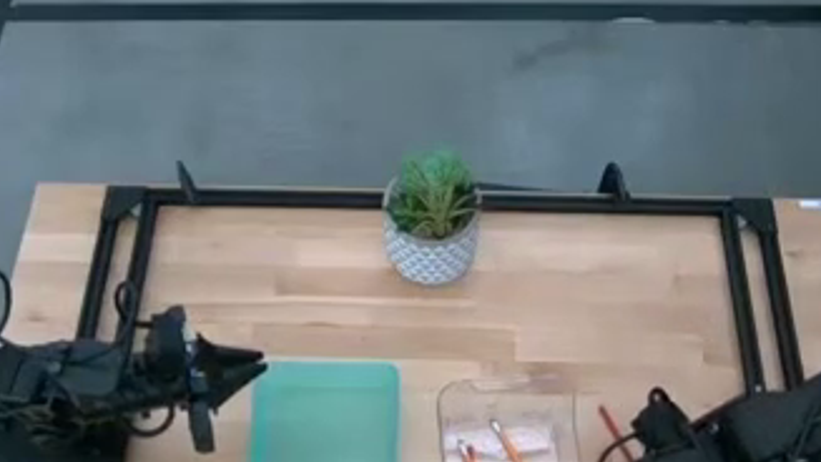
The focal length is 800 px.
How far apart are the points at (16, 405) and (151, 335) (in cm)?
15.7
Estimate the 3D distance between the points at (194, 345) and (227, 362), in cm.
4.2
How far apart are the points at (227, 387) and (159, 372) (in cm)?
8.8
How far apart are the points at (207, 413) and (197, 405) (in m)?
0.01
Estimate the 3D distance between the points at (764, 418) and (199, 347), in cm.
60.7
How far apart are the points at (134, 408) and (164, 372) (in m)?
0.06
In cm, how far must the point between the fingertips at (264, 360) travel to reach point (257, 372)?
1.9
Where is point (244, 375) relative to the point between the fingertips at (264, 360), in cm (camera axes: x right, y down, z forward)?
-1.8, 1.6, -2.3
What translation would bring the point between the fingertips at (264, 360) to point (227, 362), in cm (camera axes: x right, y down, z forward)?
-4.3, 0.3, -0.4
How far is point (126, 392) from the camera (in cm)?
85.9
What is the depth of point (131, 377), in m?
0.86
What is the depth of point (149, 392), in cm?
86.6
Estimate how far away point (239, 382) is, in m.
0.91
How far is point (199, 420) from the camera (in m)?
0.83
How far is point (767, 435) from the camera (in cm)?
77.5
